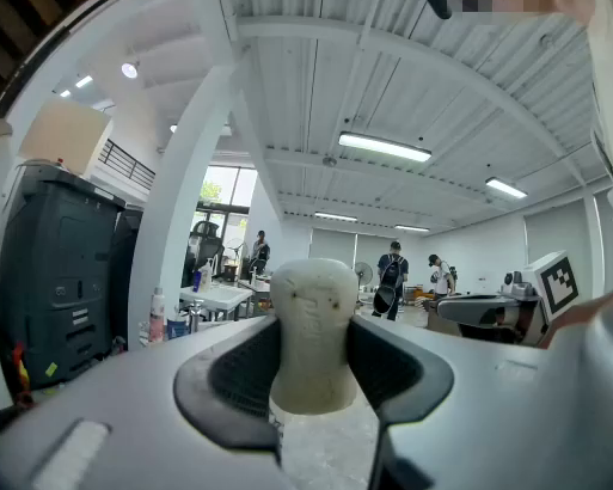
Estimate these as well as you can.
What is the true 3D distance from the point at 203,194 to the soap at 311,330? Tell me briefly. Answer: 25.3 feet or so.
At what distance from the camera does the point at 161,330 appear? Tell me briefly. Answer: Close to 1.8 feet.
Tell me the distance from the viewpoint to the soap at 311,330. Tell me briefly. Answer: 0.3 feet, roughly.
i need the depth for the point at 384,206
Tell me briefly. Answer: It's about 14.7 feet away.
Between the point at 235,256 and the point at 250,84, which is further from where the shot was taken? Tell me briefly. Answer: Farther: the point at 235,256
